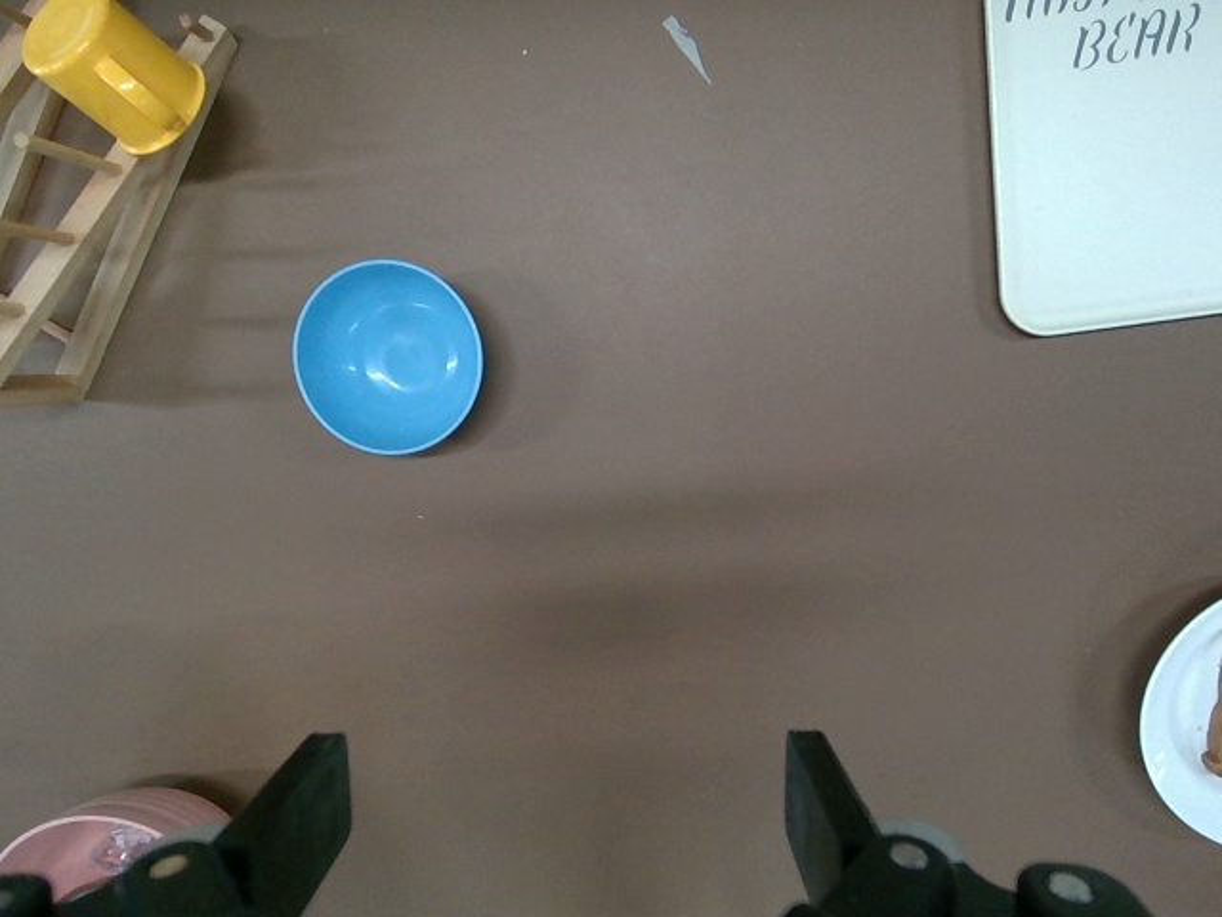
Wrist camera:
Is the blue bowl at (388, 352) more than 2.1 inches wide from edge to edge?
yes
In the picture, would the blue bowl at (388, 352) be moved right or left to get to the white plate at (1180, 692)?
right
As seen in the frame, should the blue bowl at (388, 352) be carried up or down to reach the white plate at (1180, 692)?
down
